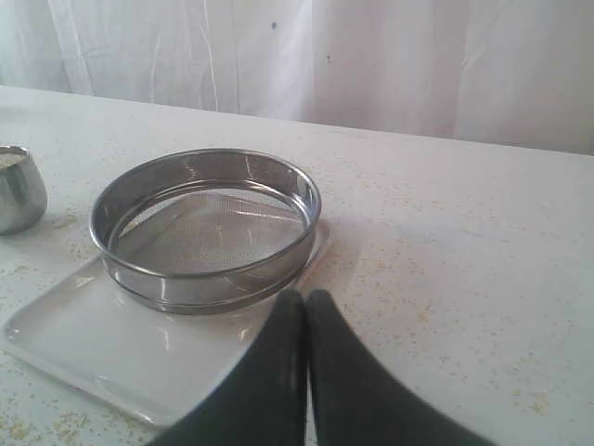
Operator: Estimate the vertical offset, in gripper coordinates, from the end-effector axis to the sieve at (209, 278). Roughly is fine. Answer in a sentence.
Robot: The up/down offset of the sieve at (209, 278) from the tool axis, in the gripper frame, is 9 cm down.
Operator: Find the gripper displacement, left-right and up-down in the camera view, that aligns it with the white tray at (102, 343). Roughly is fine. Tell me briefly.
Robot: 14 cm left and 14 cm down in the gripper's frame.
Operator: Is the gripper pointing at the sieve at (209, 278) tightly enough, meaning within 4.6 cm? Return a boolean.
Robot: False
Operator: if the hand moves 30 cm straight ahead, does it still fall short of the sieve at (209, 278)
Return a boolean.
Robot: False
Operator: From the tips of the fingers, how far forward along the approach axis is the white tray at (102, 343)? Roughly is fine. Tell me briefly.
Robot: Roughly 19 cm.
